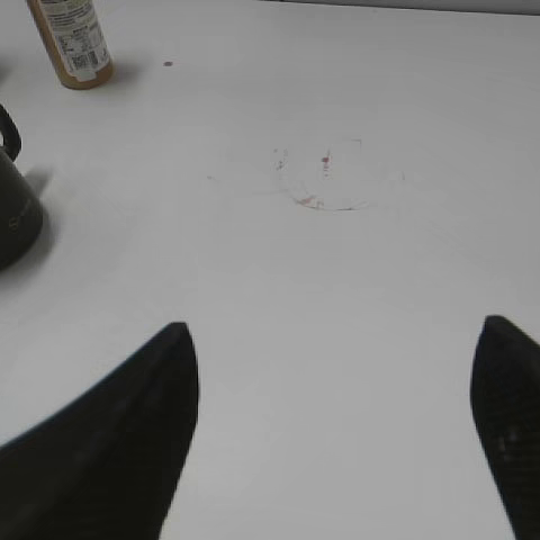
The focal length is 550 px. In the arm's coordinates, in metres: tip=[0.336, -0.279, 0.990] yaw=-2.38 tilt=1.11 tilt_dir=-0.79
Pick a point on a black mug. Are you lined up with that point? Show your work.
Black mug: pixel (10, 205)
Spot straight below the gripper: below the picture
Offset right in the picture ≈ -0.218 m
Offset up in the picture ≈ 0.203 m
Picture right, in the arm's axes = (cos(yaw), sin(yaw)) = (cos(-2.38), sin(-2.38)) = (-0.724, -0.690)
Picture up, in the arm's axes = (-sin(yaw), cos(yaw)) = (0.690, -0.724)
Move = offset right × picture right + offset up × picture up = -0.218 × (-0.724, -0.690) + 0.203 × (0.690, -0.724) = (0.298, 0.003) m
Target = tip + move = (0.336, -0.279) + (0.298, 0.003) = (0.634, -0.276) m
Length of the move = √(0.298² + 0.003²) = 0.298 m
Lined up (within 0.02 m)? 0.298 ≥ 0.02, so no
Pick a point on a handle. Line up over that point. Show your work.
Handle: pixel (10, 135)
Spot straight below the gripper: below the picture
Offset right in the picture ≈ -0.252 m
Offset up in the picture ≈ 0.285 m
Picture right, in the arm's axes = (cos(yaw), sin(yaw)) = (cos(-2.38), sin(-2.38)) = (-0.724, -0.690)
Picture up, in the arm's axes = (-sin(yaw), cos(yaw)) = (0.690, -0.724)
Move = offset right × picture right + offset up × picture up = -0.252 × (-0.724, -0.690) + 0.285 × (0.690, -0.724) = (0.379, -0.032) m
Target = tip + move = (0.336, -0.279) + (0.379, -0.032) = (0.715, -0.311) m
Length of the move = √(0.379² + (-0.032)²) = 0.380 m
Already lined up (within 0.02 m)? 0.380 ≥ 0.02, so no
